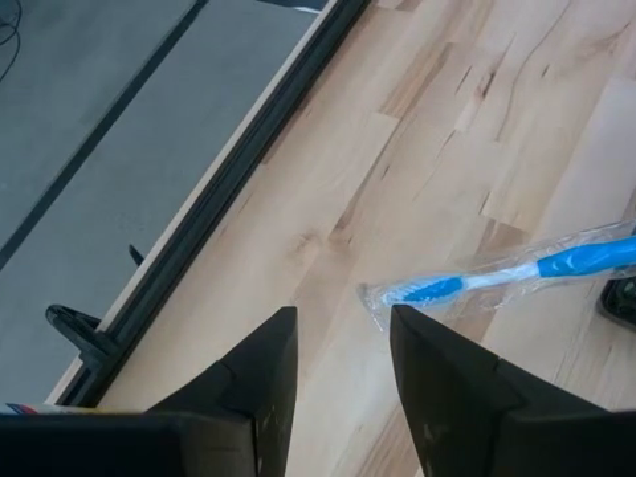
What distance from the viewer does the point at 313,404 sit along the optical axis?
29.1cm

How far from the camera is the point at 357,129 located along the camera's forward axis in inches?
14.78

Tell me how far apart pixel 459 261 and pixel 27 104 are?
242.3 centimetres

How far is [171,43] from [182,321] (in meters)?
1.947

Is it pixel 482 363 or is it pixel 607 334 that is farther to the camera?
pixel 607 334

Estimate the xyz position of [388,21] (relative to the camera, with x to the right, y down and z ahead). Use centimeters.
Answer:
(6.9, -21.0, 41.8)

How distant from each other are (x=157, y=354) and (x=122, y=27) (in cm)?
226.1

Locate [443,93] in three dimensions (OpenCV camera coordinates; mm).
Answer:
(106, -123, 368)

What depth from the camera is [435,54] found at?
38.7 centimetres

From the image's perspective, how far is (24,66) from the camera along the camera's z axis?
219.6 centimetres

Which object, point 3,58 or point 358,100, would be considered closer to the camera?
point 358,100

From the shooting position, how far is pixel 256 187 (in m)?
0.377

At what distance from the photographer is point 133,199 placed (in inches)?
63.92

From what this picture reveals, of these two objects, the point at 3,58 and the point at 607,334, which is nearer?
the point at 607,334

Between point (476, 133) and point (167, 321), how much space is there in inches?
11.45

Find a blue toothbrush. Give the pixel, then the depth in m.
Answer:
(439, 286), 0.161 m

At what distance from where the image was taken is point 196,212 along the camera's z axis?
0.364 metres

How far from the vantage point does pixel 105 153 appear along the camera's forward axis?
5.797 feet
